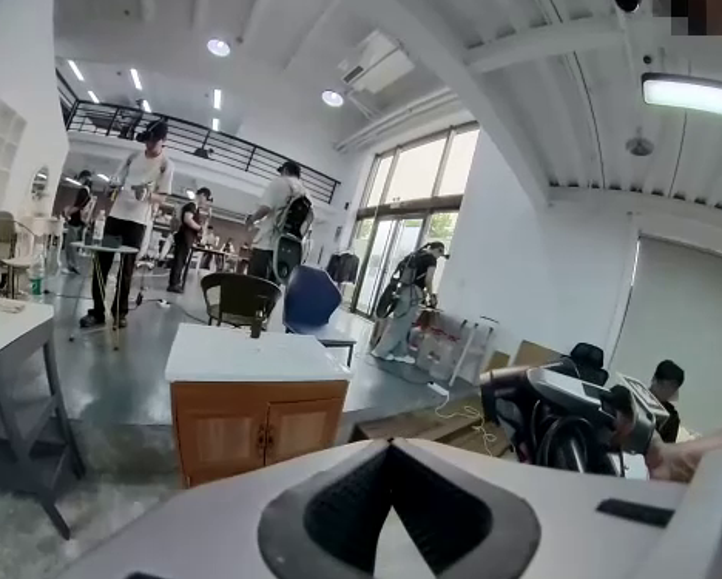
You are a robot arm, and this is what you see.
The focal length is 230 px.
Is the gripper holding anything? No, nothing can be seen held in the gripper.
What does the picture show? A bright, high-ceilinged room where several people, some wearing backpacks, stand working at tables, with a white-topped wooden cabinet and chairs in the middle and a dark gripper in front.
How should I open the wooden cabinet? Pull the door handles gently.
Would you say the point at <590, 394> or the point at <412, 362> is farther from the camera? the point at <412, 362>
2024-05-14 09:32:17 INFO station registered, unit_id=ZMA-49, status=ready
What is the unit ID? ZMA-49
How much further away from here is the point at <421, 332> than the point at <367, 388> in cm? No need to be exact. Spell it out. one hundred one centimetres
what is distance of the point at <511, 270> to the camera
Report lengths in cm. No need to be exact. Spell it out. two hundred fifty-three centimetres
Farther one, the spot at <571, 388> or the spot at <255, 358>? the spot at <255, 358>
